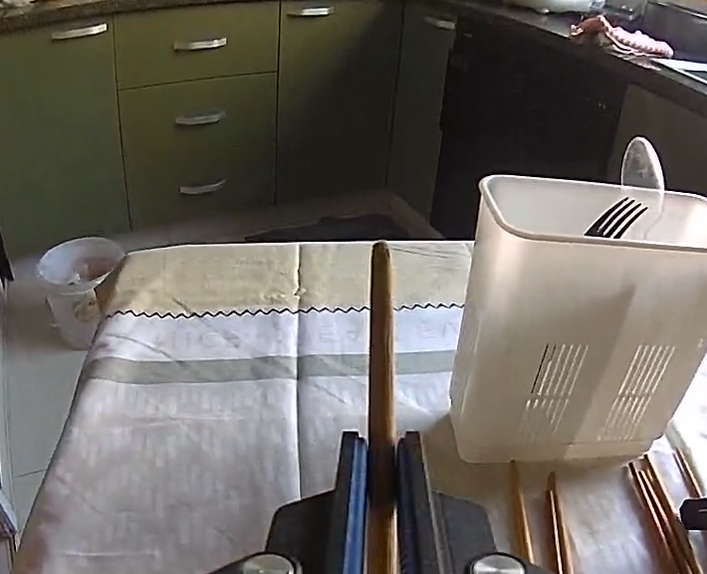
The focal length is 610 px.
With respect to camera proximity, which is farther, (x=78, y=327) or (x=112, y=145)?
(x=112, y=145)

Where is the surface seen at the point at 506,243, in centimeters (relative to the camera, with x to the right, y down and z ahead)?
(6.6, -1.9, 25.8)

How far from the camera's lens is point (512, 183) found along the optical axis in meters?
0.303

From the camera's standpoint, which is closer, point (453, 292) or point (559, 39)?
point (453, 292)

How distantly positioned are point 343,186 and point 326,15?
1.914 feet

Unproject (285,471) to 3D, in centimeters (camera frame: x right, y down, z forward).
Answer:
(-3.9, 10.3, 33.3)

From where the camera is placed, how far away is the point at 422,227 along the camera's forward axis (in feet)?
6.354

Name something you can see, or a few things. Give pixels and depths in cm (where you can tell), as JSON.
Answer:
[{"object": "wooden chopstick", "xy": [380, 348]}, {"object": "white cup-like bin", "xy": [80, 288], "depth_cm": 135.9}, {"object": "chopsticks", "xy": [662, 527], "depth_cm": 30.1}, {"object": "fork", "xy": [617, 221], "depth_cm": 30.2}, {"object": "spoon", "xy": [642, 169], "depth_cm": 30.0}, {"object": "white utensil holder", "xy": [592, 338], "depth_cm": 28.7}]

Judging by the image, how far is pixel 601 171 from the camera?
3.953 ft

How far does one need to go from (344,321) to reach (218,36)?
136.0 cm

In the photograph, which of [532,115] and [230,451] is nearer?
[230,451]

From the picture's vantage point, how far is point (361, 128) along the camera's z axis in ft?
6.291

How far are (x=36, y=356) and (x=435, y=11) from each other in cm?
140.8

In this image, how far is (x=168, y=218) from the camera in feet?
5.891

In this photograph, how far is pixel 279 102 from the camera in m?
1.744

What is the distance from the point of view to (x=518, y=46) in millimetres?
1335

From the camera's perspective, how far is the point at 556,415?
1.046 ft

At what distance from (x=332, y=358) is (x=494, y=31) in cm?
124.4
